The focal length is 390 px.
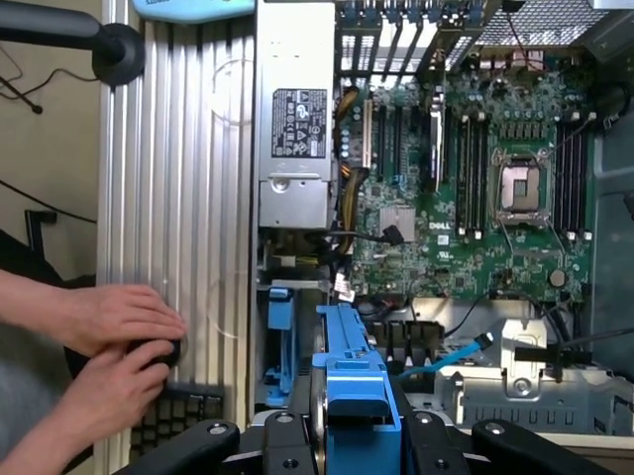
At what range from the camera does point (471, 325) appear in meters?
0.515

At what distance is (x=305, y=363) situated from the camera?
481 mm

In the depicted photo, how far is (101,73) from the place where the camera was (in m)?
0.536

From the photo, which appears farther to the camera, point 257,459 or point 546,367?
point 546,367

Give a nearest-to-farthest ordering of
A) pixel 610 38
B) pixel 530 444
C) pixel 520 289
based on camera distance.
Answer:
pixel 530 444, pixel 610 38, pixel 520 289

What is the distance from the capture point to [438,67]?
0.444 meters

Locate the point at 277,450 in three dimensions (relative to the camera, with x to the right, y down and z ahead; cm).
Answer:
(-0.9, 4.7, 8.7)

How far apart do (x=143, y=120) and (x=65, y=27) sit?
0.437 feet

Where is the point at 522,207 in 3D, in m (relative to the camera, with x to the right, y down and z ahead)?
(0.263, -0.044, 0.494)

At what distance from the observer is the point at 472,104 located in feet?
1.621

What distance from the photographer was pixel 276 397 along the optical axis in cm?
38.2

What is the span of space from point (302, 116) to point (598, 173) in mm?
391

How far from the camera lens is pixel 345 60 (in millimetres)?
467

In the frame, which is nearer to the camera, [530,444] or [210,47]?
[530,444]

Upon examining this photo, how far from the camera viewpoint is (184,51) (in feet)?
1.768

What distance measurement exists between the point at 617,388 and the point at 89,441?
55.4cm

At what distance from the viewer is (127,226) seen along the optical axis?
548 millimetres

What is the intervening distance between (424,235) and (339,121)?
7.10 inches

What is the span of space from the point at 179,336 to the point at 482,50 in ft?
1.743

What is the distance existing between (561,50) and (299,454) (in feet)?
1.831

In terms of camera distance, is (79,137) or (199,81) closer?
(199,81)

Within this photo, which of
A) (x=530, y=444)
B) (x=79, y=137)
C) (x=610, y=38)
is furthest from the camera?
(x=79, y=137)

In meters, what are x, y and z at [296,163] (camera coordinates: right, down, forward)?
(-0.018, -0.073, 0.362)
